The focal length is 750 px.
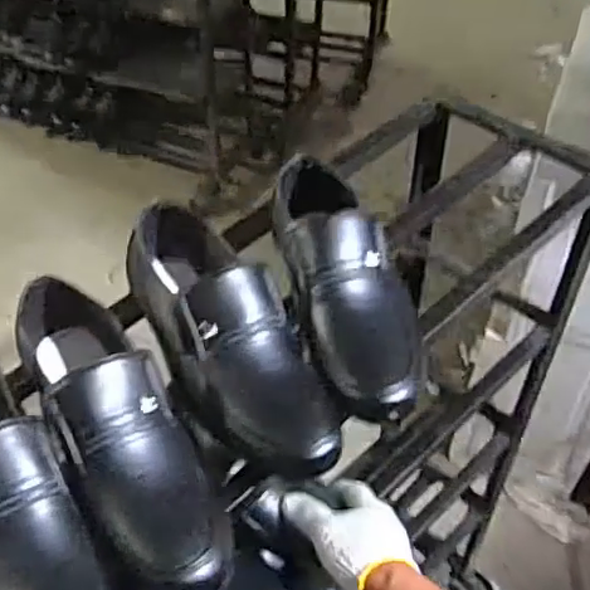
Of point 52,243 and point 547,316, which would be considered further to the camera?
point 52,243

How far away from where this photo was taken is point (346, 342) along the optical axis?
620mm

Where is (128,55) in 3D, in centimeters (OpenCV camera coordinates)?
(-51.6, -72.7, 231.8)

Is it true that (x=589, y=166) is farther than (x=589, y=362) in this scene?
No

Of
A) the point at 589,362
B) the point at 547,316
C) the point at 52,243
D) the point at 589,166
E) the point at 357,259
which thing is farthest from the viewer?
the point at 52,243

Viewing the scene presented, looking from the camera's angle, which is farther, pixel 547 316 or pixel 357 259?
pixel 547 316

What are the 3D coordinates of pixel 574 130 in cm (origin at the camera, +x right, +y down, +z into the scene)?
(41.4, -24.4, 118.7)

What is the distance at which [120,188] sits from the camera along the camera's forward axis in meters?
2.652

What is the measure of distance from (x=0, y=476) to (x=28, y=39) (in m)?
2.284

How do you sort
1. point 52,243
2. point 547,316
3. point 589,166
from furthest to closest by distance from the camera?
point 52,243 > point 547,316 > point 589,166

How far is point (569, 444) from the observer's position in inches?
62.95

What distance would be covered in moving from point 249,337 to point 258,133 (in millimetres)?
2003

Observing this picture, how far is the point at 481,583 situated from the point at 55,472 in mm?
1184

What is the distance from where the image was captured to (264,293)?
1.913 ft

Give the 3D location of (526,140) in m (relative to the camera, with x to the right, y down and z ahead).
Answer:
(0.241, -0.161, 0.832)

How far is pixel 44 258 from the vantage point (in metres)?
2.632

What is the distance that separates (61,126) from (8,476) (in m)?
2.257

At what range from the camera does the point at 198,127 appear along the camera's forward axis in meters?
2.338

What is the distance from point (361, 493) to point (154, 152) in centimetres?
197.2

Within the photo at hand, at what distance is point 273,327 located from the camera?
57.8cm

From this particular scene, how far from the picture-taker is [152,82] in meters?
2.326

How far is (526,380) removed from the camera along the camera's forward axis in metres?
1.069

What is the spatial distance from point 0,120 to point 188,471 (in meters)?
2.552
